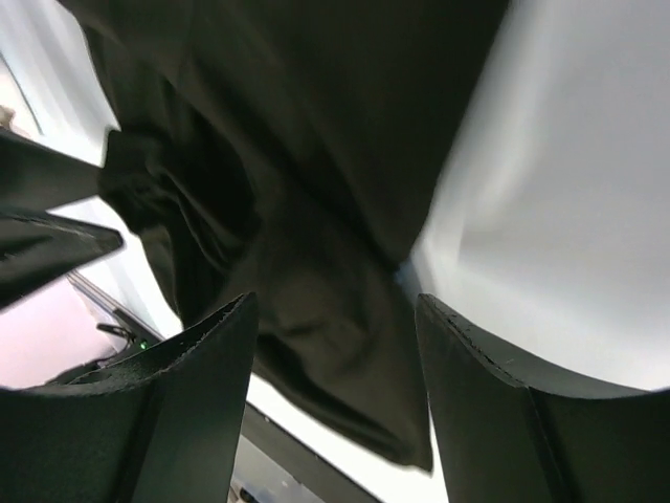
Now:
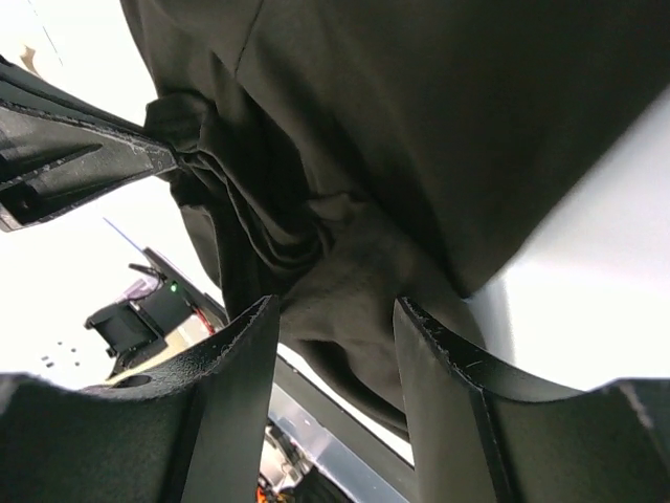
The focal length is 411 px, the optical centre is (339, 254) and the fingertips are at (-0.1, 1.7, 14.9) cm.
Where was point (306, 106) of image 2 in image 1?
[237, 109]
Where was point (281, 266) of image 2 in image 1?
[230, 269]
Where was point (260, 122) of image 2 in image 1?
[205, 137]
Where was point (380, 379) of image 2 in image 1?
[331, 373]
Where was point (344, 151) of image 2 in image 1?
[274, 145]
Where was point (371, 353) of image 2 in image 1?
[318, 345]
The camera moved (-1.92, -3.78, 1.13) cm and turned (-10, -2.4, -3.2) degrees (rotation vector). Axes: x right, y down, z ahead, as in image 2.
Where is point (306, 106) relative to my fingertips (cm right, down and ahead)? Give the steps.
Same point in image 1: (237, 109)
Lens distortion: small
With the camera's turn undone = (237, 109) rotated by (10, 2.4, 3.2) degrees = (258, 18)
Parallax in y = 18 - 106 = -88 px
Pixels from centre = 18 - 254 = -236 px
Depth = (focal length × move down - pixels from centre × move ahead) / parallax = (411 × (-3.78) - (-236) × 1.13) / (-88) = (-1553.58 - (-266.68)) / (-88) = -1286.9 / (-88) = 14.6 cm
Right of the camera = (x - centre x) × depth / focal length = (306 - 339) × 14.6 / 411 = -1.2 cm
Down from the camera = (y - centre y) × depth / focal length = (106 - 254) × 14.6 / 411 = -5.3 cm
Offset = (right, down, depth) - fingertips = (-1.2, -5.3, 14.6) - (-0.1, 1.7, 14.9) = (-1.1, -7.0, -0.3) cm
Is that point where the fingertips would close? no
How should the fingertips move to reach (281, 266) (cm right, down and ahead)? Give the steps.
Same point in image 1: (230, 269)
Lens distortion: small
With the camera's turn undone = (230, 269) rotated by (10, 2.4, 3.2) degrees = (249, 191)
Parallax in y = 191 - 266 = -75 px
Pixels from centre = 191 - 254 = -63 px
Depth = (focal length × move down - pixels from centre × move ahead) / parallax = (411 × (-3.78) - (-63) × 1.13) / (-75) = (-1553.58 - (-71.19)) / (-75) = -1482.39 / (-75) = 19.8 cm
Right of the camera = (x - centre x) × depth / focal length = (281 - 339) × 19.8 / 411 = -2.8 cm
Down from the camera = (y - centre y) × depth / focal length = (266 - 254) × 19.8 / 411 = 0.6 cm
Offset = (right, down, depth) - fingertips = (-2.8, 0.6, 19.8) - (-0.1, 1.7, 14.9) = (-2.7, -1.1, 4.9) cm
Is that point where the fingertips would close? no
